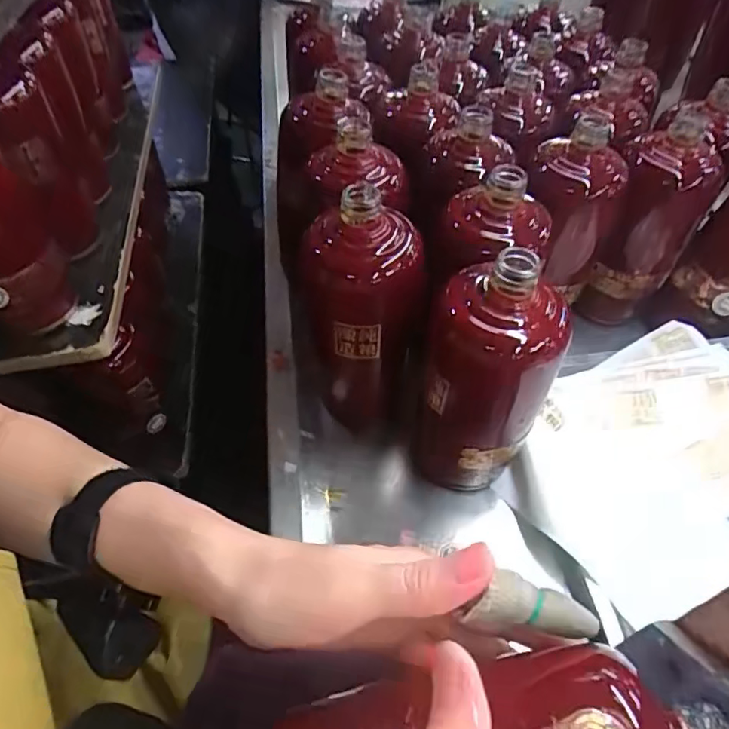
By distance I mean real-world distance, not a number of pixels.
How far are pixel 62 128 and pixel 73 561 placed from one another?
1.308ft

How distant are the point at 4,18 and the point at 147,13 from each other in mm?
1241

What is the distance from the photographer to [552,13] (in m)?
0.683

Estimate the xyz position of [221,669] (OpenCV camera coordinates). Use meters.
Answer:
(-0.079, 0.168, 0.300)

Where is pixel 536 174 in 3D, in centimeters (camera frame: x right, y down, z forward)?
(14.1, -15.6, 45.0)

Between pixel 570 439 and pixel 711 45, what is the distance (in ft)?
2.079

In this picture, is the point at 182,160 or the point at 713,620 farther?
the point at 182,160

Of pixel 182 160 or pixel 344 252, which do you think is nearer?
pixel 344 252

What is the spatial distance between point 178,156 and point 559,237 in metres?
0.847

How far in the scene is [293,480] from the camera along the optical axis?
0.423 meters

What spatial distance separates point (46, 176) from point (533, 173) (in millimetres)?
410

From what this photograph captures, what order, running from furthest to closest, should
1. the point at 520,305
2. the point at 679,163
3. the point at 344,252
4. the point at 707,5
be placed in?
the point at 707,5, the point at 679,163, the point at 344,252, the point at 520,305

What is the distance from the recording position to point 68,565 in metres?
0.299

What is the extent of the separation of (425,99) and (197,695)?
0.469 m

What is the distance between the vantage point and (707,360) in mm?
484

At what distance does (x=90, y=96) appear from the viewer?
582 millimetres

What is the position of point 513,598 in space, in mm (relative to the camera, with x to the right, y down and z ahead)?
(67, 105, 244)

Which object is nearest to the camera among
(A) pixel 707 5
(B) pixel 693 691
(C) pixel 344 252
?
(B) pixel 693 691

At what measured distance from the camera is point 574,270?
0.514 m

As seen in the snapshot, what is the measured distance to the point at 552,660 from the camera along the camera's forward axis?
23.9 centimetres

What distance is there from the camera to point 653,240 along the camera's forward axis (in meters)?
0.506

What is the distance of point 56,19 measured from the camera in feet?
1.851

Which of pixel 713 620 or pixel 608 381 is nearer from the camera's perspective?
pixel 713 620
